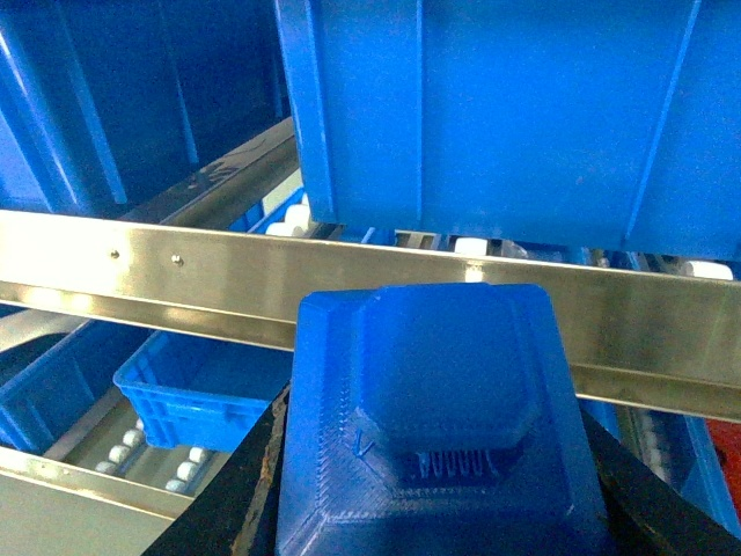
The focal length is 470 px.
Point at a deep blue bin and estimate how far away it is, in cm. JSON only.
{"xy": [435, 439], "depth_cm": 6.3}
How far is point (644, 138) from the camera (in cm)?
27.3
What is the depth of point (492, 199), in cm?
31.5
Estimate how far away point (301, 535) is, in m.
0.06
